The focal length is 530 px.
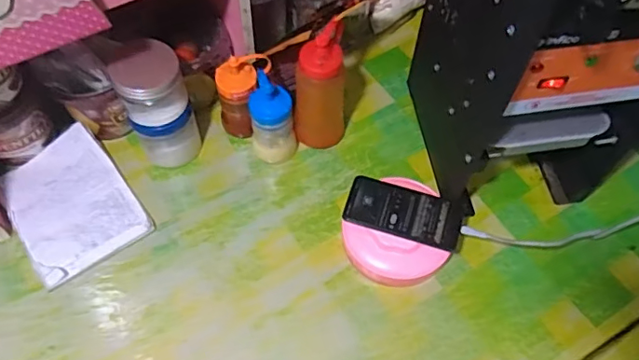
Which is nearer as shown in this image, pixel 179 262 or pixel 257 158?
pixel 179 262

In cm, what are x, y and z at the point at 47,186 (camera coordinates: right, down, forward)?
(-40.9, 0.9, 79.8)

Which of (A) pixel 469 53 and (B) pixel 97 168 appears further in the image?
(B) pixel 97 168

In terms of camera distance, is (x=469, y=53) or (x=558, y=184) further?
(x=558, y=184)

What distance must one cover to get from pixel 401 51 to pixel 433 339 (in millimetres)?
503

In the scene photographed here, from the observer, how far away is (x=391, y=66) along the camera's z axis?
93.6 cm

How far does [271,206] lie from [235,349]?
0.709 feet

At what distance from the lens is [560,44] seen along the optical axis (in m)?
0.505

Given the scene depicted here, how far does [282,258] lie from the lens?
0.747 m

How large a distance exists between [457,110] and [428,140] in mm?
134

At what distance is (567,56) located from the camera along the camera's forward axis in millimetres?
526

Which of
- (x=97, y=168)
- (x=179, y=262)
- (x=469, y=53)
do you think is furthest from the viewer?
(x=97, y=168)

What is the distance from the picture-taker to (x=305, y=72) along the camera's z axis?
28.61 inches

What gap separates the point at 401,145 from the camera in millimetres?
856

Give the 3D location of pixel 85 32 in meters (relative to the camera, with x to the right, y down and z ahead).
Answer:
(-0.250, -0.157, 0.570)

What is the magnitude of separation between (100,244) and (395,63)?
0.562m

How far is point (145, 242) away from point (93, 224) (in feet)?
0.273

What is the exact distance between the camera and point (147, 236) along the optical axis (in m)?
0.763

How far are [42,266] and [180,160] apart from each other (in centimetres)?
24.3

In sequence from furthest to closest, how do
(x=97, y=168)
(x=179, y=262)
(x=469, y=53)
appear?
(x=97, y=168) → (x=179, y=262) → (x=469, y=53)

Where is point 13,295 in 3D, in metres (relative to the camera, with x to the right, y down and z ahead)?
(-0.413, 0.155, 0.712)

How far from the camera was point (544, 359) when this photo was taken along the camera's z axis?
672 millimetres

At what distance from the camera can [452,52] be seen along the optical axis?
702mm
